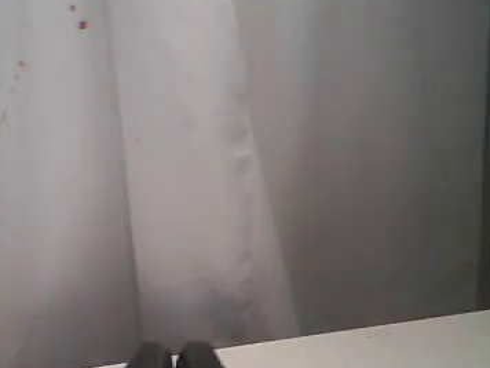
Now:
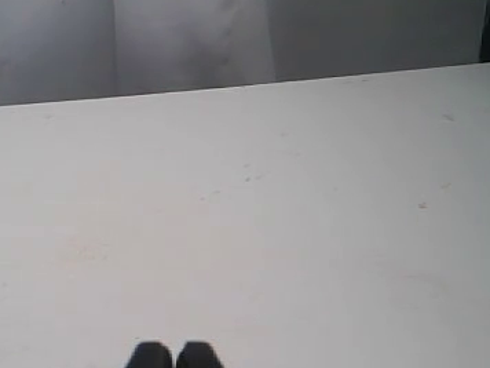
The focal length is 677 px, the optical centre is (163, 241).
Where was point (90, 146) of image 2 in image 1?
out of view
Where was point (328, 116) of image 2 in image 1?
out of view
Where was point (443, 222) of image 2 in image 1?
out of view
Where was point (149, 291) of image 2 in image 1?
out of view
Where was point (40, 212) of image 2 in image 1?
out of view
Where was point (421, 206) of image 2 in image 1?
out of view
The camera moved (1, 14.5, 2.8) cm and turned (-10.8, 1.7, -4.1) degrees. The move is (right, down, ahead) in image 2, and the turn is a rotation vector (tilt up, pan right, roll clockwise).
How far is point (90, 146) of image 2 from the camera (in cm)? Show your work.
In image 1: out of view, so can't triangulate
Depth ≈ 61.2 cm
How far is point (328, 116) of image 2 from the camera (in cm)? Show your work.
In image 1: out of view, so can't triangulate
Depth ≈ 61.8 cm
